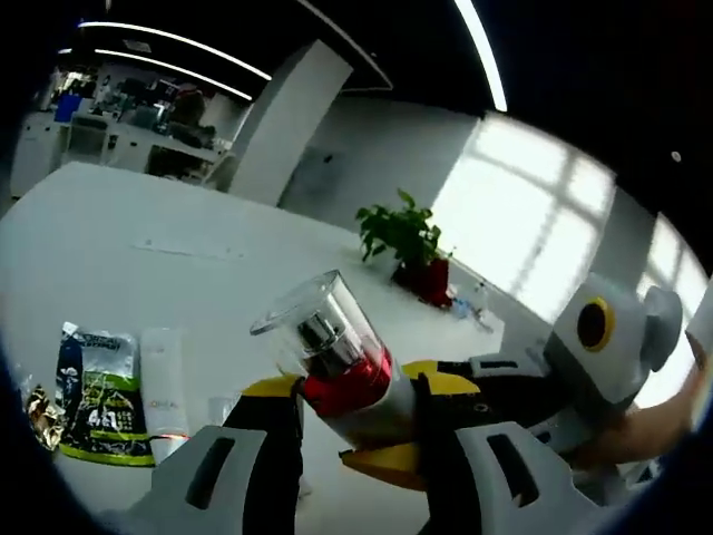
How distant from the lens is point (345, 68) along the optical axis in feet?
7.576

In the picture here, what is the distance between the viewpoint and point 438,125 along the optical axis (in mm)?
2430

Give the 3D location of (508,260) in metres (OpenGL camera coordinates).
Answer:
(1.447, 0.053, -1.999)

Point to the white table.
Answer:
[134, 268]

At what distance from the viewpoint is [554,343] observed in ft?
0.345

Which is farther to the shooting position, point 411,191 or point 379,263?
point 411,191

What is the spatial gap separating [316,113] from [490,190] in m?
2.275

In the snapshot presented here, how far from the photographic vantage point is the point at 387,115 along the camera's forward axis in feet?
9.276

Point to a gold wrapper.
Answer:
[45, 424]

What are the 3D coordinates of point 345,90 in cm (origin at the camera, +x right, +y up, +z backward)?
(-26.6, 303.4, -328.1)

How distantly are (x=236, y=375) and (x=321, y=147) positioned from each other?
379.8cm

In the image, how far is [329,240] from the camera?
3.553 feet

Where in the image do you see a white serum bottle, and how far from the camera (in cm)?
[330, 354], 7.6 cm

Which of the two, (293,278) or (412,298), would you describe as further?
(412,298)

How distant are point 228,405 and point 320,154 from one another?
3.788m

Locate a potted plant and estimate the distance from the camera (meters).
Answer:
(407, 240), 0.898 meters

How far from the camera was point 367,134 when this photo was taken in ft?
9.762

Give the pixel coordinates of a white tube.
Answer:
(166, 385)

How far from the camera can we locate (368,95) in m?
3.049

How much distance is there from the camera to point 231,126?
4559 millimetres

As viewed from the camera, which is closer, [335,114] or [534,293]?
[534,293]

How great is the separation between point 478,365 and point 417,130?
308.1 cm
